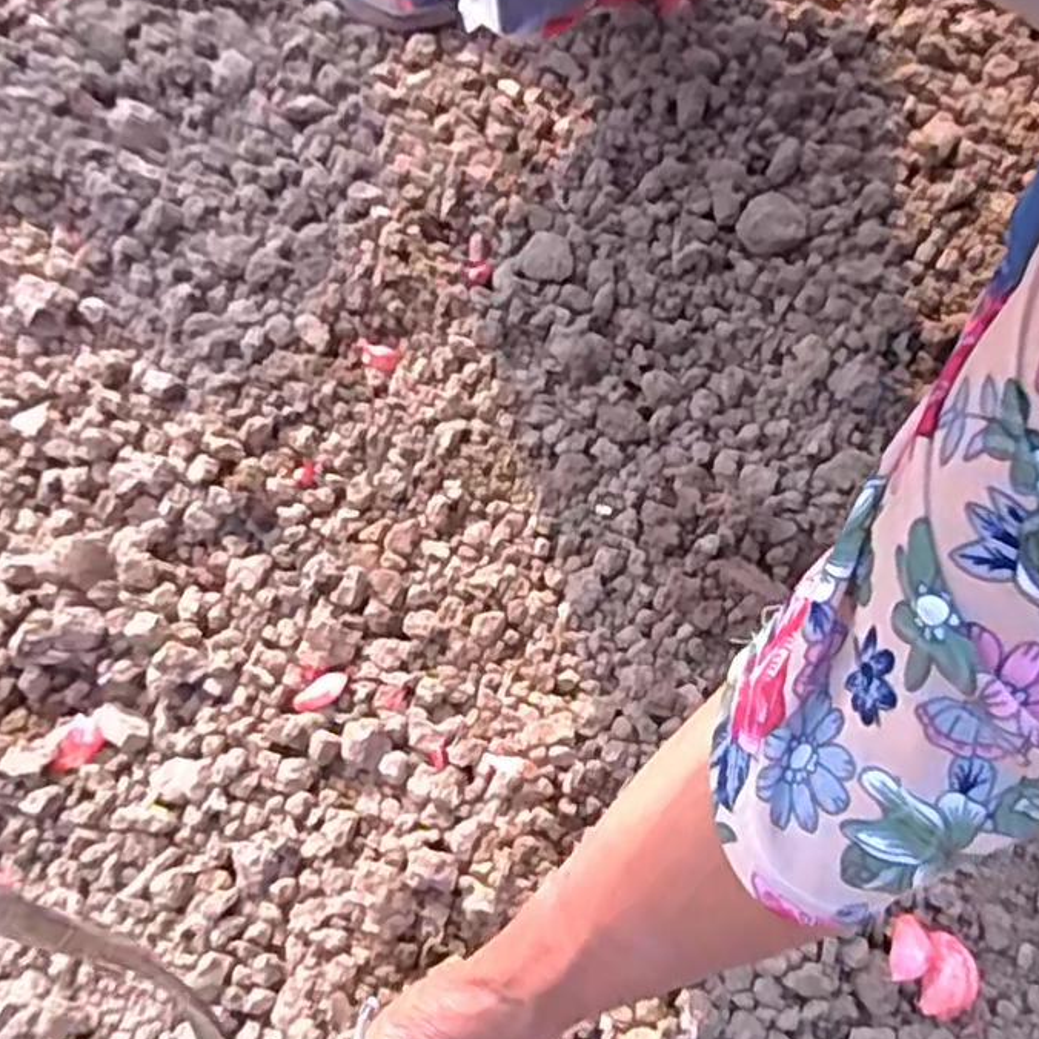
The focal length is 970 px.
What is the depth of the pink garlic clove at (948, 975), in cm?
41.7
